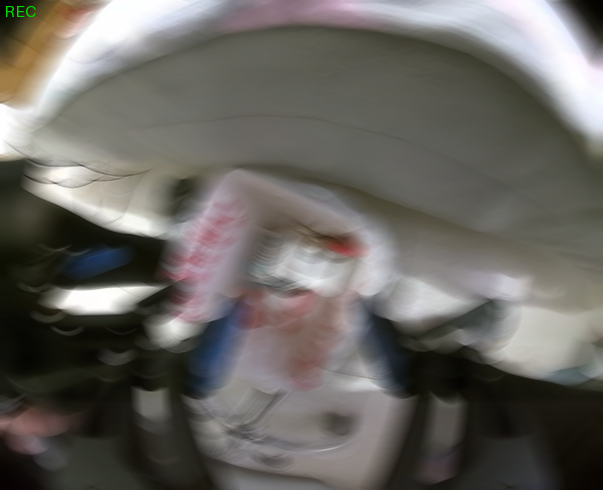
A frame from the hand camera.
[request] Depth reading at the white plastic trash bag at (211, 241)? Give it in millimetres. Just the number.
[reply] 311
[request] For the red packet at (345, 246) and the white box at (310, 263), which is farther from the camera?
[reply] white box
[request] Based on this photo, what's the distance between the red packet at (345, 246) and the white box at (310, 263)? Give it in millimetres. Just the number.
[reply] 84
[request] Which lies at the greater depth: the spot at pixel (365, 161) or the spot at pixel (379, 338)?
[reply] spot at pixel (365, 161)
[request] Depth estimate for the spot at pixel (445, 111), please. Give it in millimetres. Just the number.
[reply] 70
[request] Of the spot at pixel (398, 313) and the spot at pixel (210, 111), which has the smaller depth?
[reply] spot at pixel (210, 111)
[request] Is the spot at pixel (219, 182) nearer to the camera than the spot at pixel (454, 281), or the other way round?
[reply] spot at pixel (219, 182)
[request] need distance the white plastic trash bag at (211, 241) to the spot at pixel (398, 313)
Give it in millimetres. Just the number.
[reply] 370
